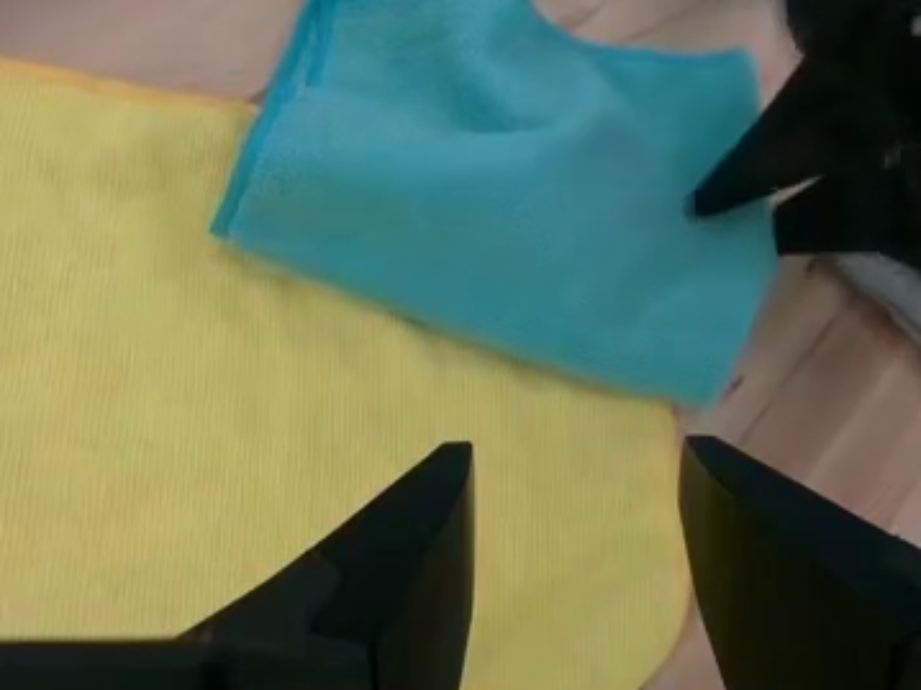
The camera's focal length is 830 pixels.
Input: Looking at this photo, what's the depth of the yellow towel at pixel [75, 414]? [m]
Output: 0.262 m
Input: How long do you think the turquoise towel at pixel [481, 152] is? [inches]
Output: 8.1 in
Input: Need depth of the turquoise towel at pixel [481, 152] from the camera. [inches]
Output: 11.7 in
